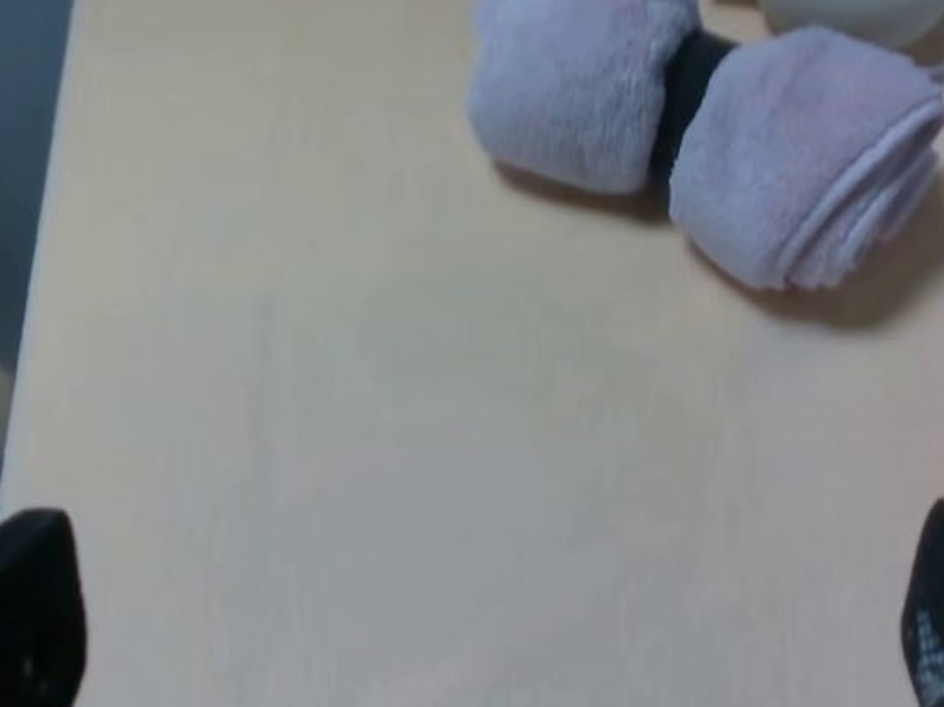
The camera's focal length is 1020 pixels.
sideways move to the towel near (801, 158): right by 116 millimeters
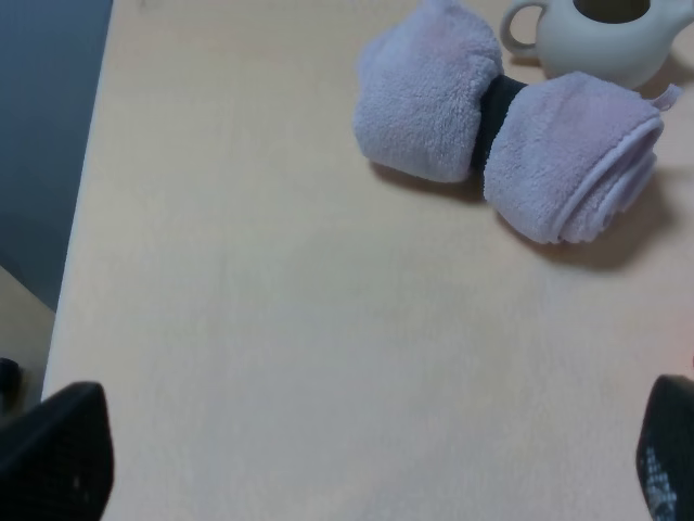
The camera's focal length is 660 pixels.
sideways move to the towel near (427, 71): right by 41 millimeters
